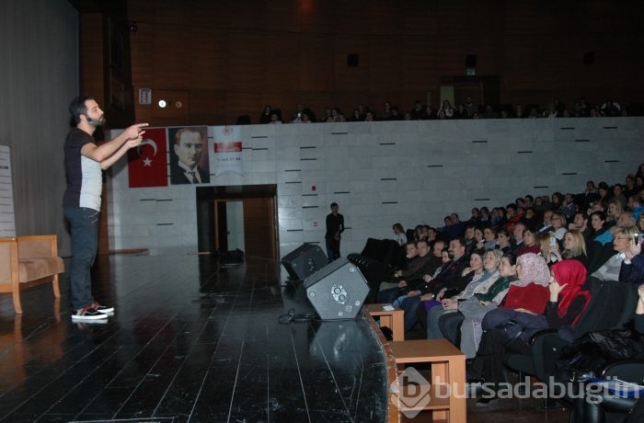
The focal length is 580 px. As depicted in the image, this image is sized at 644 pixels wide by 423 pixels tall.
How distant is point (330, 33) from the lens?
1488cm

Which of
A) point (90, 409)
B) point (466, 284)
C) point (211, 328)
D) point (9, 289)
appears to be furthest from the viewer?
point (466, 284)

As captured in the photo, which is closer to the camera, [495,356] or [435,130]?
[495,356]

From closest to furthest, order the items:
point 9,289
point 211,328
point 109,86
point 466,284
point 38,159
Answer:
point 211,328 → point 9,289 → point 466,284 → point 38,159 → point 109,86

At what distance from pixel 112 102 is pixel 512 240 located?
312 inches

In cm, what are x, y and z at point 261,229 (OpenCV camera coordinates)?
(-166, 49, 1603)

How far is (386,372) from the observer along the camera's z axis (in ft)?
8.85

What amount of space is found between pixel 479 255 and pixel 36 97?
24.3 feet

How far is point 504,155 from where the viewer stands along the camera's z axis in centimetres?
1327

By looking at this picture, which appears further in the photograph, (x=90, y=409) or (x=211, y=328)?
(x=211, y=328)

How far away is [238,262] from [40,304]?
4.76m

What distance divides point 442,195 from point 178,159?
5998 millimetres

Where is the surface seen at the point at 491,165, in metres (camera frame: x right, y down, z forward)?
(3.87, -1.06, 13.27)

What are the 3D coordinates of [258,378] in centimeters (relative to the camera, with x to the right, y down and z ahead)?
(-29, 76, 264)

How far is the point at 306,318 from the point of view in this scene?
13.0 ft

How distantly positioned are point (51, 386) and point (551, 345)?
9.33ft

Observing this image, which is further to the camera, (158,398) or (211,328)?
(211,328)

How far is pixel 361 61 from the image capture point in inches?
591

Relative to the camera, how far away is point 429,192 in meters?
13.2

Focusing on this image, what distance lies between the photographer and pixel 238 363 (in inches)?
114

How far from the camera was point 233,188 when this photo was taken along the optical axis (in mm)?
13688

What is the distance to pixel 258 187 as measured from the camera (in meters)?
13.8

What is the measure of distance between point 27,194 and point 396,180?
7.61 metres
